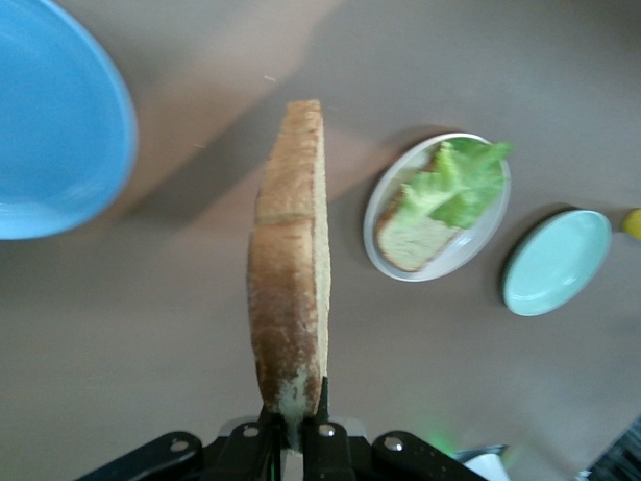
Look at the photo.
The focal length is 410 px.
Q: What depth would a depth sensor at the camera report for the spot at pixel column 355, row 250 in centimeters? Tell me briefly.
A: 51.8 cm.
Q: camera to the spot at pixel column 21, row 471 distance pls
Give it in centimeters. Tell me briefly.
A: About 50.4 cm from the camera.
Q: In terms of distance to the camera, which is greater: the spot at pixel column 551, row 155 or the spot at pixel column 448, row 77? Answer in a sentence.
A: That's the spot at pixel column 551, row 155.
